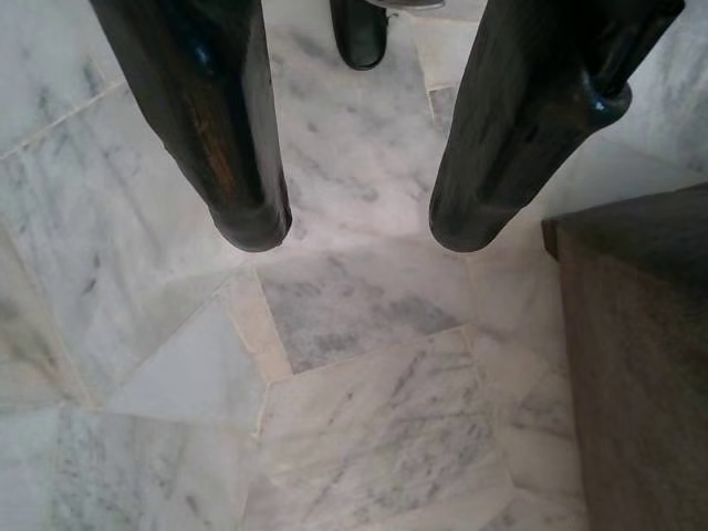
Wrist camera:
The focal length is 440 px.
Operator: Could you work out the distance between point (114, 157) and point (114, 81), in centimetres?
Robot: 10.4 centimetres
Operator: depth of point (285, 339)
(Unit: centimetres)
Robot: 69.4 centimetres
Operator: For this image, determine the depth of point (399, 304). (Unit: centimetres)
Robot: 69.2 centimetres
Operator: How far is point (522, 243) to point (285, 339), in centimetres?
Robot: 40.2 centimetres
